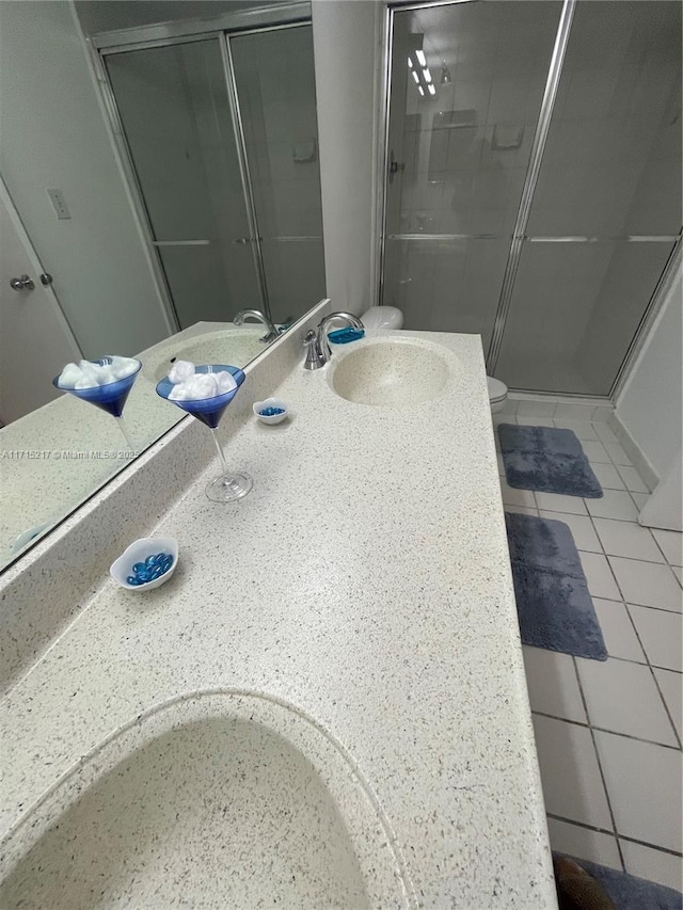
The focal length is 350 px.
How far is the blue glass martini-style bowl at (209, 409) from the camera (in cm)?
63.1
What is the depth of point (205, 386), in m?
0.537
